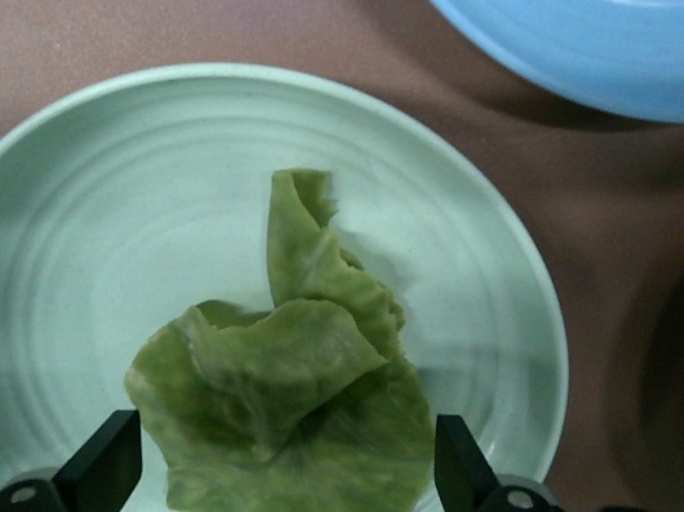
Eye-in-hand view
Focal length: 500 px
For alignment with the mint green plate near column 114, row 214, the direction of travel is left.
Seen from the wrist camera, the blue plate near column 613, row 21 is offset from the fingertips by 3.4 in to the right.
